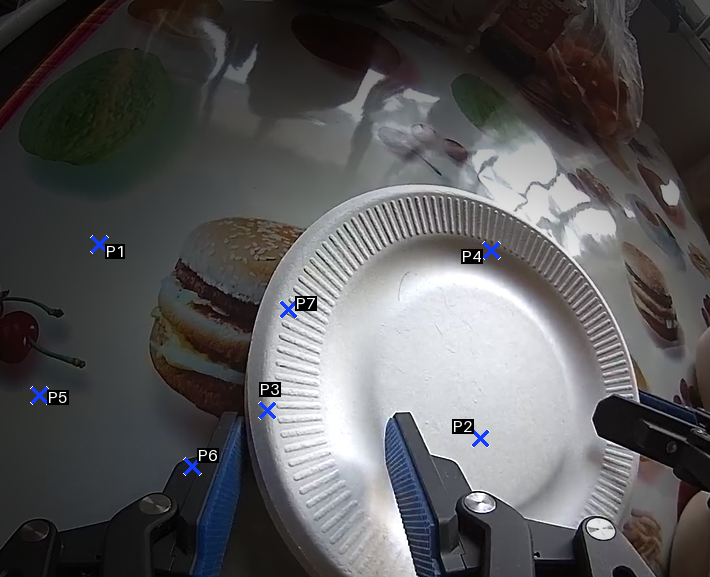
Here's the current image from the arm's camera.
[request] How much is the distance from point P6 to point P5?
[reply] 6.4 centimetres.
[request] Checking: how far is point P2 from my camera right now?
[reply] 14.1 centimetres.
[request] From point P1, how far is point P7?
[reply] 7.7 centimetres.
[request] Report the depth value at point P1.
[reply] 13.2 centimetres.
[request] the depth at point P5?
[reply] 10.1 centimetres.
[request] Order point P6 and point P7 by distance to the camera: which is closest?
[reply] Point P6.
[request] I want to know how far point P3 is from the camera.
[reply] 11.3 centimetres.
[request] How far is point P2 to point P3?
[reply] 7.9 centimetres.
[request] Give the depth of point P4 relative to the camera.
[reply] 17.7 centimetres.
